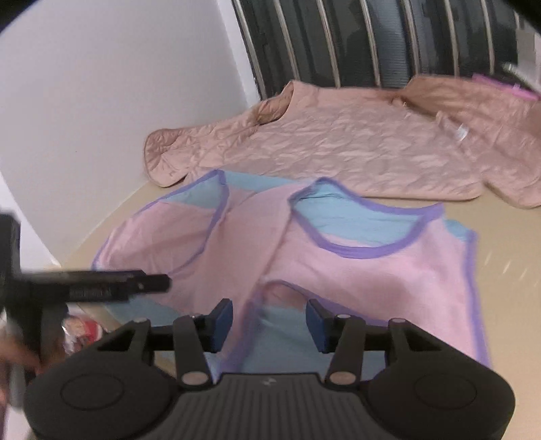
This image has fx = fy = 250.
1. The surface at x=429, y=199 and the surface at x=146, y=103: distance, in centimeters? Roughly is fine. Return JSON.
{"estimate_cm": 64}
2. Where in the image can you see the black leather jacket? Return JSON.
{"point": null}
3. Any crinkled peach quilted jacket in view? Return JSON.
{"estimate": true}
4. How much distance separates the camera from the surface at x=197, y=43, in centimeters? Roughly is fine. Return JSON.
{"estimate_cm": 60}
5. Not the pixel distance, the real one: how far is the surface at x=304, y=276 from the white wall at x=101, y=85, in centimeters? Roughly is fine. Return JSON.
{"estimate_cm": 58}
